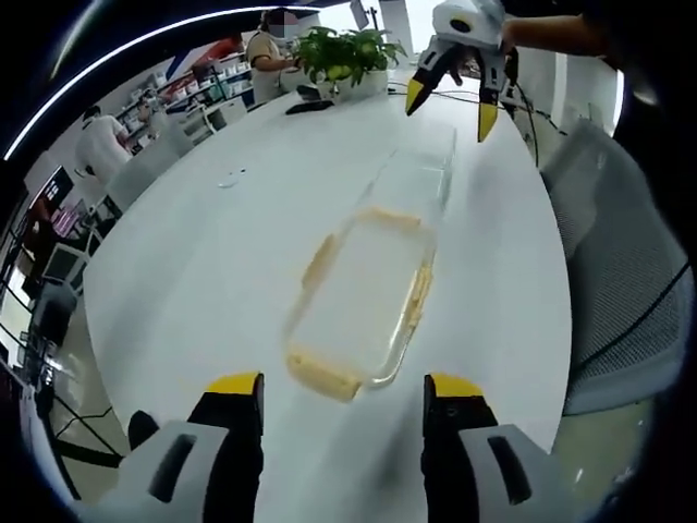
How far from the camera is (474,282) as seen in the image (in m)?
0.202

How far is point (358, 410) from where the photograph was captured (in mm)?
155

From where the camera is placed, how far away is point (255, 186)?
37.2 cm

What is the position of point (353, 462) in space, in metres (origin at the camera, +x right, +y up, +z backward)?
(0.007, -0.147, -0.130)

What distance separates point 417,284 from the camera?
0.691 ft

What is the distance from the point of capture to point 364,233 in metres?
0.259

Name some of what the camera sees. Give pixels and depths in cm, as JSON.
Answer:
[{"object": "container", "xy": [364, 300], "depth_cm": 21.1}, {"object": "white table", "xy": [196, 271], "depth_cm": 27.4}]

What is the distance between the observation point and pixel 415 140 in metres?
0.393

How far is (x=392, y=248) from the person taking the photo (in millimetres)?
241

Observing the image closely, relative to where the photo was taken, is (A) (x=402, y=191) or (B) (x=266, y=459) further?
(A) (x=402, y=191)

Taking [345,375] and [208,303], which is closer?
[345,375]

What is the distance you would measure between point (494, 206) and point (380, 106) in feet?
1.732

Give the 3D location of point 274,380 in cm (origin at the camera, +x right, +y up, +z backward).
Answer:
(-6.1, -9.7, -17.8)

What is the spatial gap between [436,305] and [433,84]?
25.7 cm

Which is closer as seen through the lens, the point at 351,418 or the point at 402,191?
the point at 351,418

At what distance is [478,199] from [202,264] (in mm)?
395

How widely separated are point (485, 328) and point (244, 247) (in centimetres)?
29.0

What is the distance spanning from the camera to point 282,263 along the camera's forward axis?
10.00 inches
